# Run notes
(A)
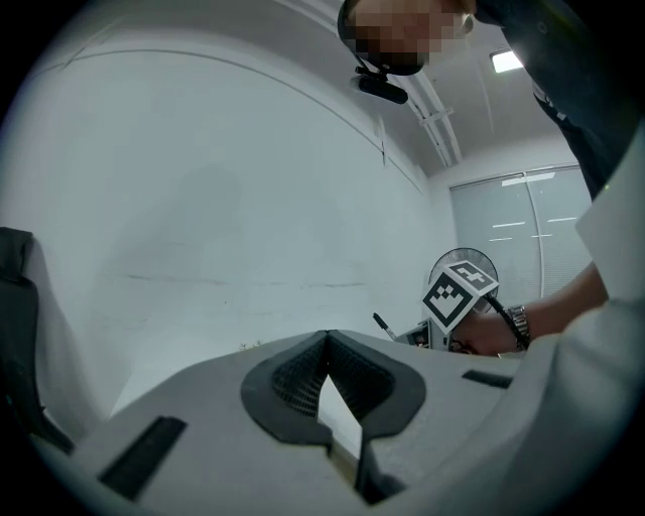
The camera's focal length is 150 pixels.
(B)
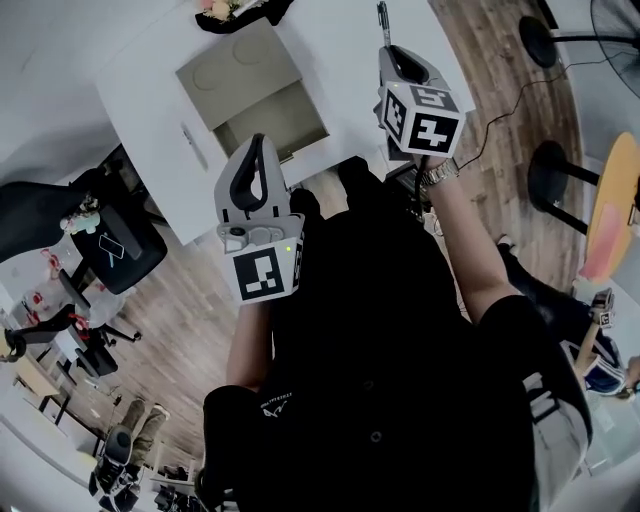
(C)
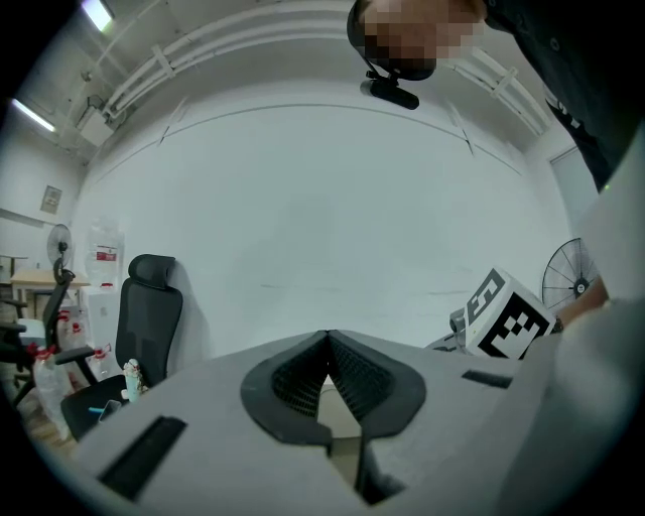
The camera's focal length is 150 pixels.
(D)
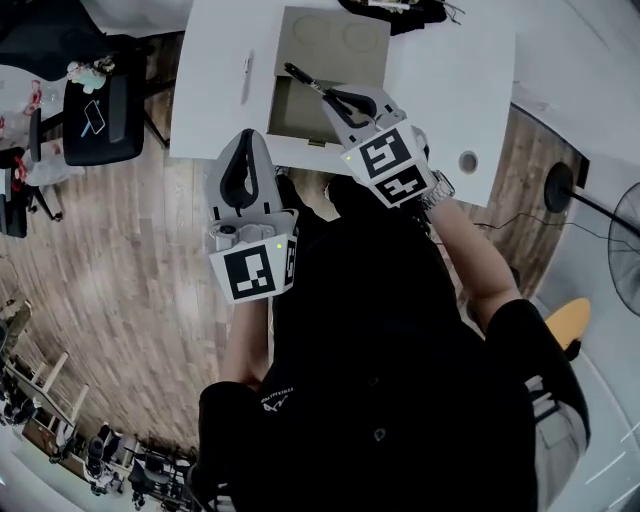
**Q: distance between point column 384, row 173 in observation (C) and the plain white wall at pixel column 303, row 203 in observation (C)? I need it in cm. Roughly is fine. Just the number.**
44

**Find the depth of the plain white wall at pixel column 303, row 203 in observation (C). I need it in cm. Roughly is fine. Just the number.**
68

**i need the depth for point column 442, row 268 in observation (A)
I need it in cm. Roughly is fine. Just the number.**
17

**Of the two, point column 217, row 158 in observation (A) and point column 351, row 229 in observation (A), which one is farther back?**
point column 351, row 229 in observation (A)

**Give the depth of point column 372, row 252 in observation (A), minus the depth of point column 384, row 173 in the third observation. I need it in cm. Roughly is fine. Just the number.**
24

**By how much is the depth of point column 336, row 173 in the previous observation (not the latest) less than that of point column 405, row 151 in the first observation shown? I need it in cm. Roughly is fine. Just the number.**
92

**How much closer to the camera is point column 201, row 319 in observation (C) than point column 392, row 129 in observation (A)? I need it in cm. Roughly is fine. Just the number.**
88

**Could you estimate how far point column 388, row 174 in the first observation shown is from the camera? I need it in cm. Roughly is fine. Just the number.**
119

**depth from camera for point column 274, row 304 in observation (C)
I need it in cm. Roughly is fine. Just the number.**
62

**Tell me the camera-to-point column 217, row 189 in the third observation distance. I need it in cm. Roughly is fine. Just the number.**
70

